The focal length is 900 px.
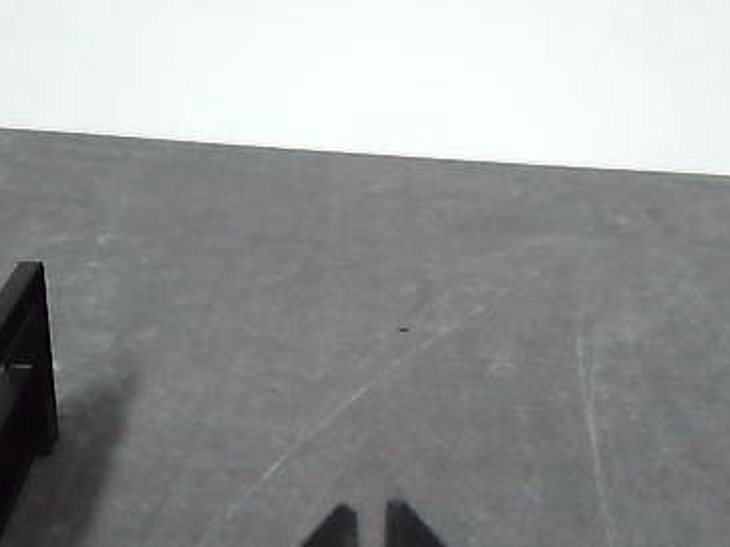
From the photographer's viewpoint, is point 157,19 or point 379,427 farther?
point 157,19

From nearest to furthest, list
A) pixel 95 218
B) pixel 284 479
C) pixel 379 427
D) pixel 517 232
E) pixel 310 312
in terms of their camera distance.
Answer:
pixel 284 479 < pixel 379 427 < pixel 310 312 < pixel 95 218 < pixel 517 232

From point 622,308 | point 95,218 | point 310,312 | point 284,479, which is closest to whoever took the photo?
point 284,479

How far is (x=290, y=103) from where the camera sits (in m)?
0.72

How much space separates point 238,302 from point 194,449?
0.13 metres

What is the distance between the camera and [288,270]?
524 mm

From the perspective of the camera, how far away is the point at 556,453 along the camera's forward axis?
15.06 inches

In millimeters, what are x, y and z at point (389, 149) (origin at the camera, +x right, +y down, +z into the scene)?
(20, -100, 738)

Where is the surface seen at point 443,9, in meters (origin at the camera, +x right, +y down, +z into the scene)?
(0.059, -0.199, 0.696)

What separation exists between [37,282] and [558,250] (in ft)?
1.17

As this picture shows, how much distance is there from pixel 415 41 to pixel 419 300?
11.01 inches

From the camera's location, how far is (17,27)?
691 millimetres

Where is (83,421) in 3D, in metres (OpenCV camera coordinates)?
(-0.117, 0.062, 0.375)

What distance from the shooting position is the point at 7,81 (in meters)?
0.71

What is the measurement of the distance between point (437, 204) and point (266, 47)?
0.19 m

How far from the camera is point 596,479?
368 millimetres

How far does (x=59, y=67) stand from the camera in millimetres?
704

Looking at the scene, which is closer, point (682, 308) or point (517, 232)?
point (682, 308)

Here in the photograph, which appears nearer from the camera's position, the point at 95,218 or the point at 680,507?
the point at 680,507

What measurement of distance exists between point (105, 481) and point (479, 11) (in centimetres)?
48.8

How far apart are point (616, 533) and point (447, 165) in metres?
0.43

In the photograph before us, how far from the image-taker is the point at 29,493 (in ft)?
1.09

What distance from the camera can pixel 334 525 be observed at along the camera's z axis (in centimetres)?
11.1
